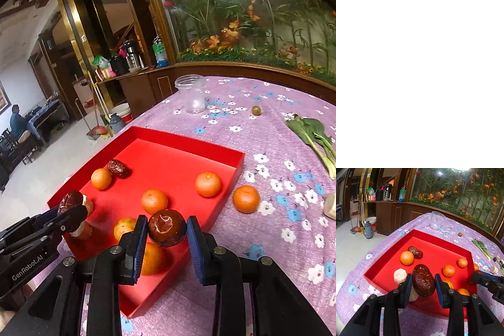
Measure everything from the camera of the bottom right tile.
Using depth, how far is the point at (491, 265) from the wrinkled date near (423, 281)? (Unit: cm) It comes to 37.8 centimeters.
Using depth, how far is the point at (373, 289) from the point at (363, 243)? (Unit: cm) It comes to 156.7 centimeters.
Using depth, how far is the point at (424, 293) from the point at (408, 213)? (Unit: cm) It comes to 146.6 centimeters.
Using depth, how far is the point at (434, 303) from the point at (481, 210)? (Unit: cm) It comes to 160.0 centimeters.
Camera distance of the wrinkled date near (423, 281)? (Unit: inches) 3.8 inches.
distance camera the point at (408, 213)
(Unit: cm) Maybe 133.0 centimeters.
